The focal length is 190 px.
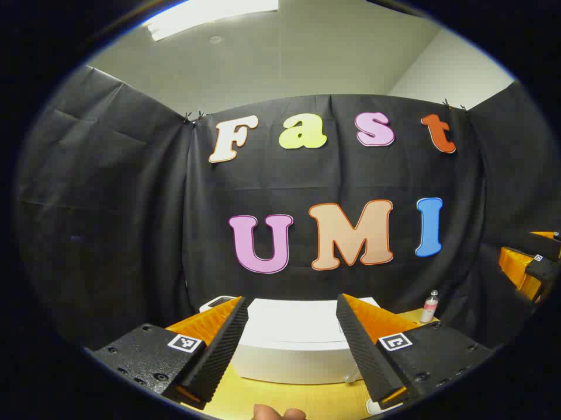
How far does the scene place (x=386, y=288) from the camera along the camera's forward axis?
59.4 cm

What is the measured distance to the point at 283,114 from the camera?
84.7 centimetres

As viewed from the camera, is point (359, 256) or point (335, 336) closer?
point (335, 336)

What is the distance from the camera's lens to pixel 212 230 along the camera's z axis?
2.583 ft

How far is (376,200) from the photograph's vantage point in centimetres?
64.0

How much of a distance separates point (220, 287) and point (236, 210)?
39.7 centimetres

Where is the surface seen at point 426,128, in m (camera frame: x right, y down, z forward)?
(0.728, -0.478, 0.634)

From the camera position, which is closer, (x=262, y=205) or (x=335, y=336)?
(x=335, y=336)

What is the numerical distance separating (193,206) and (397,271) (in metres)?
0.96

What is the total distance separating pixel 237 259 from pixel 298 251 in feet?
0.86

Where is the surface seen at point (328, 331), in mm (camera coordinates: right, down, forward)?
(100, 299, 316)

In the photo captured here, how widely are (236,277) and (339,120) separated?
0.93 metres

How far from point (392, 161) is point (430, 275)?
588mm

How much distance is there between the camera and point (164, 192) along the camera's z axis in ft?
2.54

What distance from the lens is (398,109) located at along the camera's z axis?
27.29 inches

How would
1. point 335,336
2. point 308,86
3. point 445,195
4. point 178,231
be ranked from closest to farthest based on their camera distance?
point 335,336 → point 445,195 → point 178,231 → point 308,86

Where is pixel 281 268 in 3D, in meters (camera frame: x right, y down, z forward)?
(0.004, 0.256, 0.686)

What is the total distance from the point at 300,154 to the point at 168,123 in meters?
0.76

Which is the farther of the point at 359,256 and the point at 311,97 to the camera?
the point at 311,97

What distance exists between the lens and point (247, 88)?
1133 mm

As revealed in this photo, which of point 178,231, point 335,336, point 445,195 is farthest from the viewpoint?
point 178,231

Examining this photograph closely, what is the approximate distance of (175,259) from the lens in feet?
2.52

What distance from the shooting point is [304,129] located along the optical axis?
0.80 m
